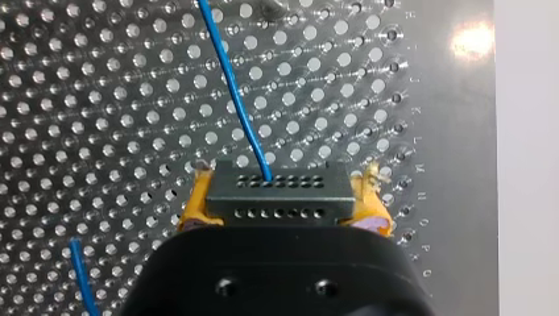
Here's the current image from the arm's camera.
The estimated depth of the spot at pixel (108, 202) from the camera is 12.2 inches.
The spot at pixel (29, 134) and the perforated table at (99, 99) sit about 2.6 inches from each other.
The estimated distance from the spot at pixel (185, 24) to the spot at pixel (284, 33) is 2.7 inches.
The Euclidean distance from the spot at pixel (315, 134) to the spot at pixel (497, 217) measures 5.4 inches.
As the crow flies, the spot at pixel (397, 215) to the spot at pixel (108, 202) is 8.6 inches.
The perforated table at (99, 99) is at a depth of 11.4 inches.
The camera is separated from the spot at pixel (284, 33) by 10.2 inches.
